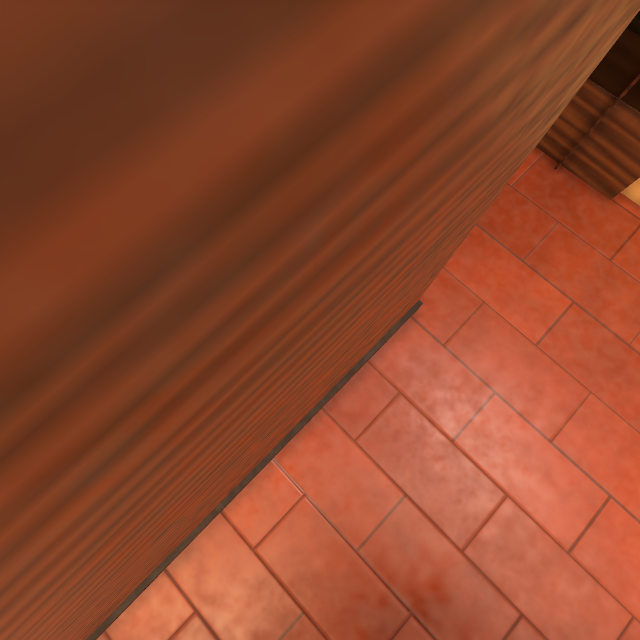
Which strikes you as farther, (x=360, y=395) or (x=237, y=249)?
(x=360, y=395)

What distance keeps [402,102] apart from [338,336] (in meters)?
0.343

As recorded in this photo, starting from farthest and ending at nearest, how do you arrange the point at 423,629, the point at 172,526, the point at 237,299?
the point at 423,629
the point at 172,526
the point at 237,299

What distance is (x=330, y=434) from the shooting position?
129.2 cm

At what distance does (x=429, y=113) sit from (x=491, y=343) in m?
1.348

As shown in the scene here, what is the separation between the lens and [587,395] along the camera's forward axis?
1311 millimetres

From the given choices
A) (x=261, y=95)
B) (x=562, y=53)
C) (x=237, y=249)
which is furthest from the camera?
(x=562, y=53)

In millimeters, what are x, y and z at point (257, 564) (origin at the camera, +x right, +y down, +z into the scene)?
(-202, 791, 1190)

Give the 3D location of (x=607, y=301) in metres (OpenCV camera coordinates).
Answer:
(1.096, -0.071, 1.402)

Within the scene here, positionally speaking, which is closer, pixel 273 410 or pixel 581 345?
pixel 273 410

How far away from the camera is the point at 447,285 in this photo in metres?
1.430

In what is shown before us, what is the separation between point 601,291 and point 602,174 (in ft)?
1.557

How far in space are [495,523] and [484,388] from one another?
438mm

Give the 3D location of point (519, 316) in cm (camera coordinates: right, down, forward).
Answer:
(75.5, -1.3, 139.2)

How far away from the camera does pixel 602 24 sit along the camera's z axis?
305 mm

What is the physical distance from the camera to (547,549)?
1.186 metres

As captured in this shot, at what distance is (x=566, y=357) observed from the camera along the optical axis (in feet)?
4.423

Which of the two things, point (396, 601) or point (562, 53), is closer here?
point (562, 53)

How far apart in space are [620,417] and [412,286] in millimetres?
1103

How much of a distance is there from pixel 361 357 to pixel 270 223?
1.131m

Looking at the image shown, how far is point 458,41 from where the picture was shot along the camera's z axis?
139 mm

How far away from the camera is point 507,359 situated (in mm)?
1350

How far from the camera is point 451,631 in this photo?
1.133 meters
